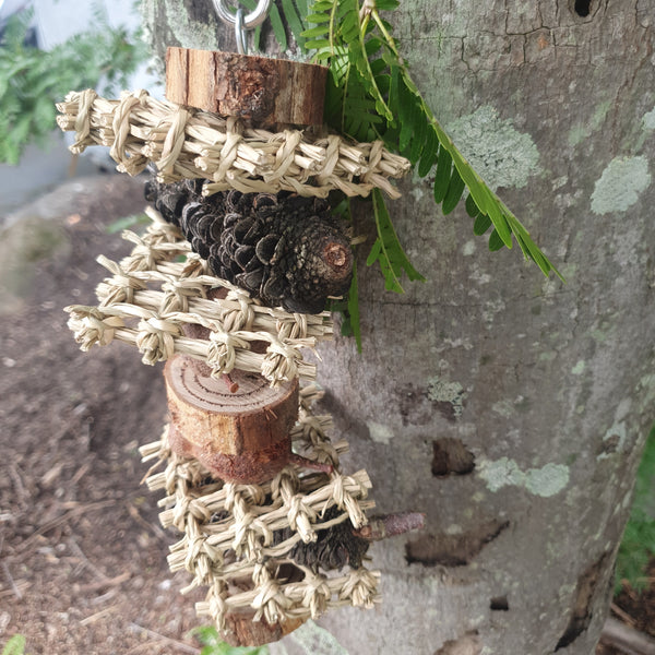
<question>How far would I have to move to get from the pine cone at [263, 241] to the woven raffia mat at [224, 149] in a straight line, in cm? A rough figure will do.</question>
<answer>4</answer>
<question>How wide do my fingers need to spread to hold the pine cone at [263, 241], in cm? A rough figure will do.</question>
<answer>4</answer>
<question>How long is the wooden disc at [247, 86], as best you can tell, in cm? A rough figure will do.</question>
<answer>5</answer>
